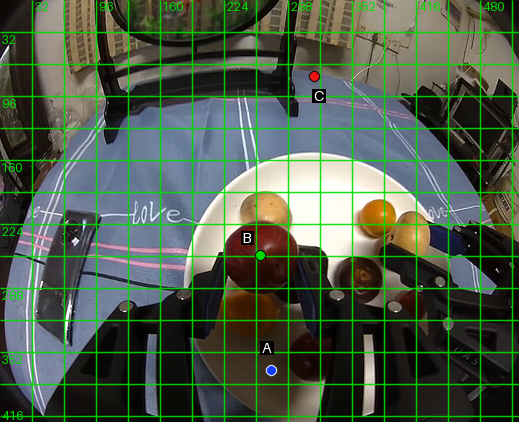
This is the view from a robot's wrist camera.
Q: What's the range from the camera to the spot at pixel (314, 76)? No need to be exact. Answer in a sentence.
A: Its depth is about 0.45 m.
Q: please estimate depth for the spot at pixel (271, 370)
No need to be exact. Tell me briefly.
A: About 0.11 m from the camera.
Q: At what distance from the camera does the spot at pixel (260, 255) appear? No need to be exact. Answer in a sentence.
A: It's roughly 0.09 m from the lens.
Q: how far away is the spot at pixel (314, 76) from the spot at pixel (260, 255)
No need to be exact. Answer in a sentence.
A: My estimate is 0.55 m.
